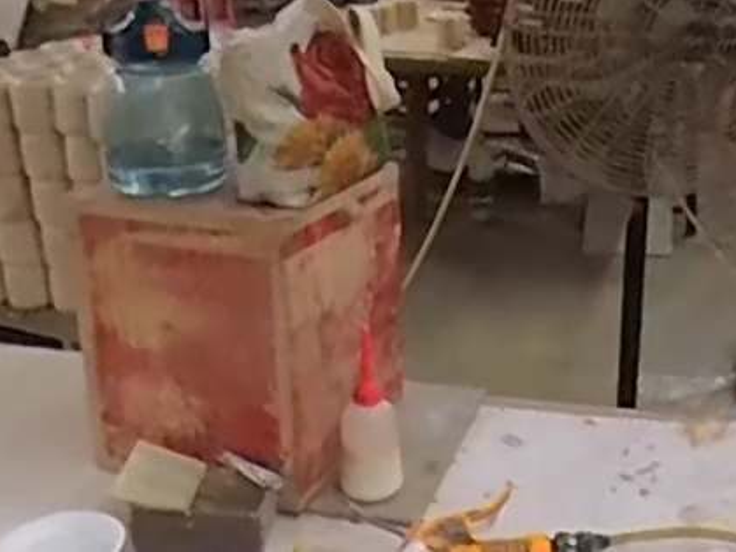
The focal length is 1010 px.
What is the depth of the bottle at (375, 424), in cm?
102.5
